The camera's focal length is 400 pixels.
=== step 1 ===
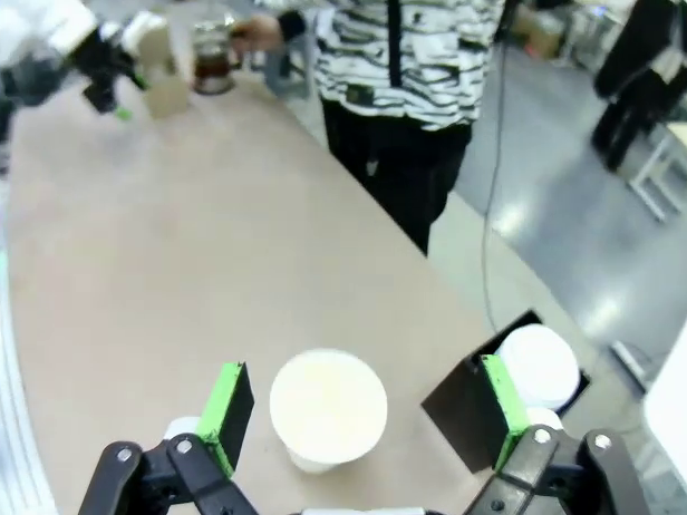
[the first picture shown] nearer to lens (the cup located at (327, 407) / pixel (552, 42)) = cup located at (327, 407)
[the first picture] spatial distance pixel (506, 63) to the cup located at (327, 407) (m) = 4.42
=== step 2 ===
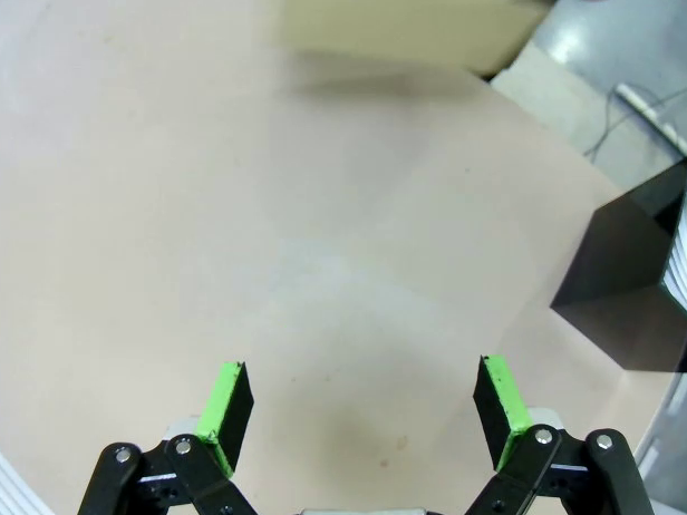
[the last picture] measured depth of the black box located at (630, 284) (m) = 0.22
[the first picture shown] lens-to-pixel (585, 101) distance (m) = 3.56
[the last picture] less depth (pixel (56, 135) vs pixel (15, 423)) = pixel (15, 423)
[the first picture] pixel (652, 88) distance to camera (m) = 2.10
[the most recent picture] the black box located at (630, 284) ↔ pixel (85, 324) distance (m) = 0.43
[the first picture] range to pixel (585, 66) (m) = 4.13
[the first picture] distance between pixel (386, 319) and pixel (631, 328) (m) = 1.99
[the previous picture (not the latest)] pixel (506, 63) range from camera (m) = 3.73
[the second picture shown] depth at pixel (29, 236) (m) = 0.32
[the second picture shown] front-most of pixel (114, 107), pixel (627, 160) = pixel (114, 107)
